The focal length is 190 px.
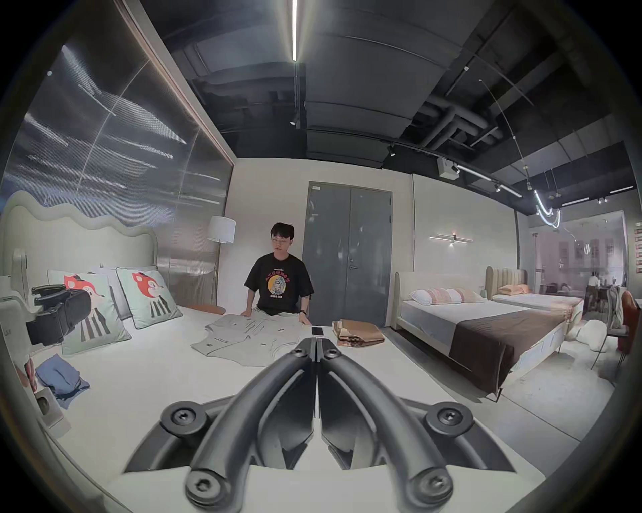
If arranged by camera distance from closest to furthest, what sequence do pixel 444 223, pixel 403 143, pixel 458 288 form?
pixel 403 143, pixel 458 288, pixel 444 223

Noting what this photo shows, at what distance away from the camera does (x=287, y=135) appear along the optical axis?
119.06 inches

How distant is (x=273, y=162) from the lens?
299.8cm

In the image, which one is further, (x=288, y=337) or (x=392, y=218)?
(x=392, y=218)

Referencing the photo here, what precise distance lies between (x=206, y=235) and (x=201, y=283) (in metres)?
0.687

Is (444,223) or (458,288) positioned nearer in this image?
(458,288)

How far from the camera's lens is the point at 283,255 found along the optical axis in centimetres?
160.5

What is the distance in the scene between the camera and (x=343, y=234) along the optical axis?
301.3 centimetres

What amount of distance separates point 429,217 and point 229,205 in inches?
140.18

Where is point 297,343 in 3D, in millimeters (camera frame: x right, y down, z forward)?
(-130, 472, 975)

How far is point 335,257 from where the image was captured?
2.988m

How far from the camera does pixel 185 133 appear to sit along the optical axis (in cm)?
148.1

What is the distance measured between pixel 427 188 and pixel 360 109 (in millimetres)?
2138

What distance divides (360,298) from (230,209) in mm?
2613

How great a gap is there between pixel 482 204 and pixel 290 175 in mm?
4177

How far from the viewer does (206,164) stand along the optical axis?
2110mm

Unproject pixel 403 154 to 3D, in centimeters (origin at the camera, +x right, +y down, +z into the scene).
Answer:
(162.4, -202.6, 317.3)

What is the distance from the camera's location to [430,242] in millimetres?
3085

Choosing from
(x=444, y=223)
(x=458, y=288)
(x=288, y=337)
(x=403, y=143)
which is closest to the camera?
(x=288, y=337)

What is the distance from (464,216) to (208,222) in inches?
183.38

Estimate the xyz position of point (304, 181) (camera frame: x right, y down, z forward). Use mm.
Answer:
(-276, -1263, 3004)

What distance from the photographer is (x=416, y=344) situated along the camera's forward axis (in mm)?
2130
